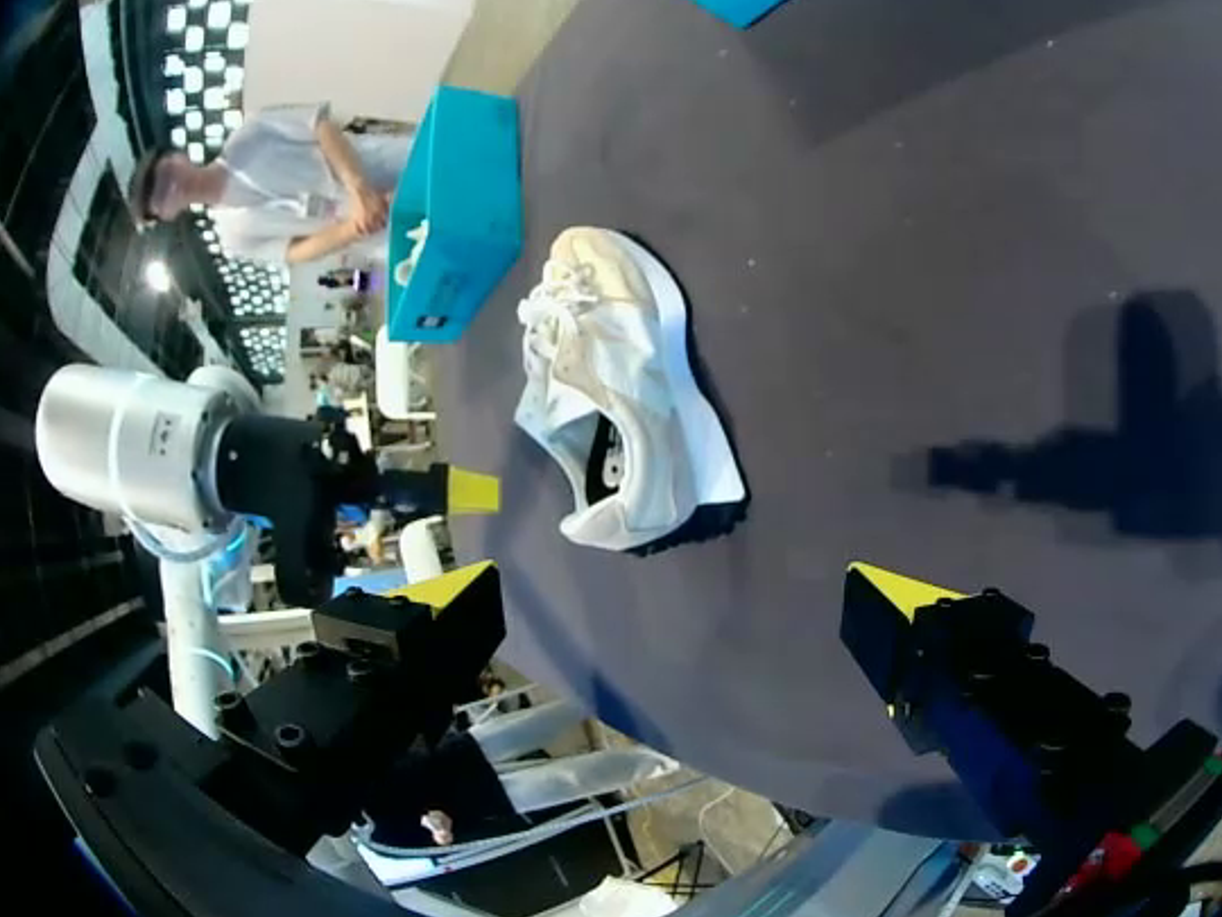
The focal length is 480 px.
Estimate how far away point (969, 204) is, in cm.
20.4
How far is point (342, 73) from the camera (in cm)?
378.4
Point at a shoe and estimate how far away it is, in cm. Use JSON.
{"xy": [618, 410], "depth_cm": 30.6}
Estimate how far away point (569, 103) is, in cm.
50.9
